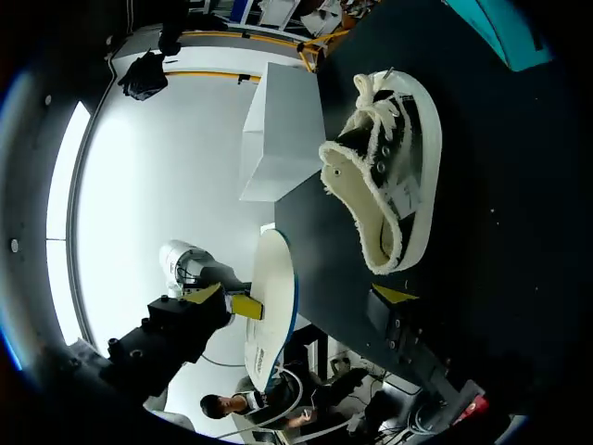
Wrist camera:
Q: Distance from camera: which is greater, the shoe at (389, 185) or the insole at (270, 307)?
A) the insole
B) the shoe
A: A) the insole
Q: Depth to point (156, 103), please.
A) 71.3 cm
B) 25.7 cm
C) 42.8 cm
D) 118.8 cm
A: D) 118.8 cm
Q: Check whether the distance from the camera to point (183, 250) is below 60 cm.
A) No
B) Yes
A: B) Yes
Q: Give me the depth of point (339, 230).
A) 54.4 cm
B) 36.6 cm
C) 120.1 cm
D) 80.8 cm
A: B) 36.6 cm
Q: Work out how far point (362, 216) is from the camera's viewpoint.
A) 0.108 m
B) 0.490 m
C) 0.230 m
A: C) 0.230 m
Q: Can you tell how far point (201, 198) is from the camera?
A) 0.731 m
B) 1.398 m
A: B) 1.398 m
